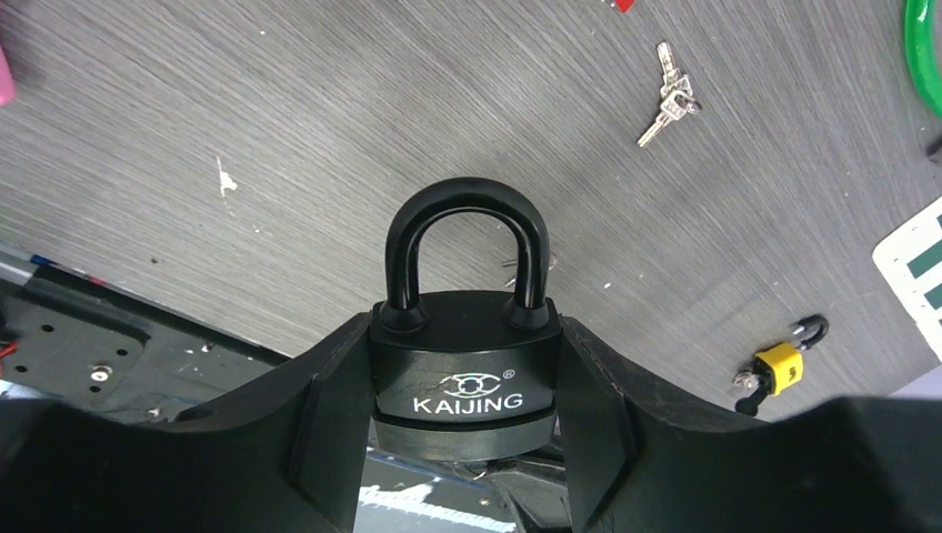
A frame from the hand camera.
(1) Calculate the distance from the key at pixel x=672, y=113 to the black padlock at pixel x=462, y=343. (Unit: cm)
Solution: about 24.5 cm
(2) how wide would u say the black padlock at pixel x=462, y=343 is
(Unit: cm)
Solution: about 5.1 cm
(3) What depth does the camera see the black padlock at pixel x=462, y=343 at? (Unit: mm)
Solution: about 123 mm
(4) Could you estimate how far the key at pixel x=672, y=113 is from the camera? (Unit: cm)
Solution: about 29.7 cm
